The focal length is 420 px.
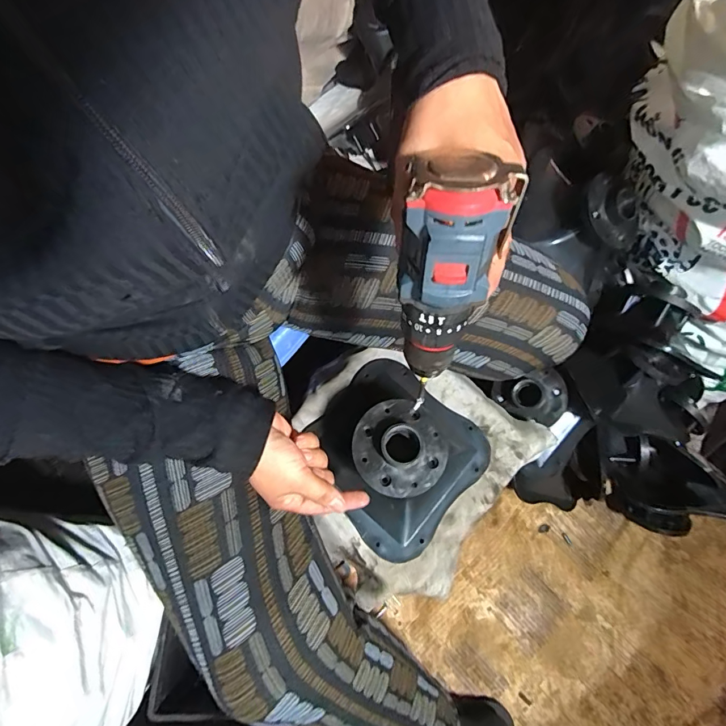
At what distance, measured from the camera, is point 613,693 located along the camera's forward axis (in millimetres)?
624

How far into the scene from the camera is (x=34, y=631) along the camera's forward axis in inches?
15.08

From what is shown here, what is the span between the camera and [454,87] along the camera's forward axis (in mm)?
248

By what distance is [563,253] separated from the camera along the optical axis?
0.567 metres

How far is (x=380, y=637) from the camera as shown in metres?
0.448

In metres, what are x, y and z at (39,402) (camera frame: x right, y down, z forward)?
(-0.235, 0.029, 0.304)

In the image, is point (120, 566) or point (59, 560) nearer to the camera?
point (59, 560)

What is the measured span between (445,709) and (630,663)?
342mm

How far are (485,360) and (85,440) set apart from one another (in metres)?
0.389

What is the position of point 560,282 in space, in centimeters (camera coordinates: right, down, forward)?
(21.4, -8.7, 45.2)

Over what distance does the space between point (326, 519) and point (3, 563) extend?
0.997ft

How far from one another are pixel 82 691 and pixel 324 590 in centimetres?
26.4

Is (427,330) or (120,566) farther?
(120,566)

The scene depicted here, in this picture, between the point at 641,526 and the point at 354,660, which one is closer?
the point at 354,660

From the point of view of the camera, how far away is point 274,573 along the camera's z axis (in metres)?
0.369

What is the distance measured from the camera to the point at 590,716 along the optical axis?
61.8cm

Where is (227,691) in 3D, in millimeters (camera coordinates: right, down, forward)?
(-110, 267, 339)

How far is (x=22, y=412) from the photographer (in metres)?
0.300

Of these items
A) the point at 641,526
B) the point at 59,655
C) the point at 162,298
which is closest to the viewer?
the point at 162,298

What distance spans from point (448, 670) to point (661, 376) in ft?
1.755

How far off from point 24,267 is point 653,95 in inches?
24.90

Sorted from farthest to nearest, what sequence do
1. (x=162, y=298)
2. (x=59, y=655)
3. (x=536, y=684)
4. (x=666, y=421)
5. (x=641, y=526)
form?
(x=641, y=526), (x=536, y=684), (x=666, y=421), (x=59, y=655), (x=162, y=298)

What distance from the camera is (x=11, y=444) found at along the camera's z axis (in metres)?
0.304
